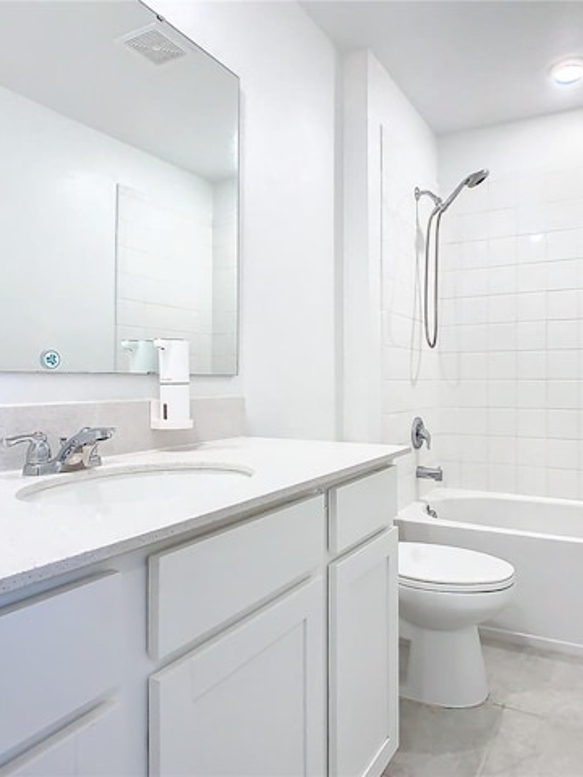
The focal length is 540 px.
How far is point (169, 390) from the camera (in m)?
1.304
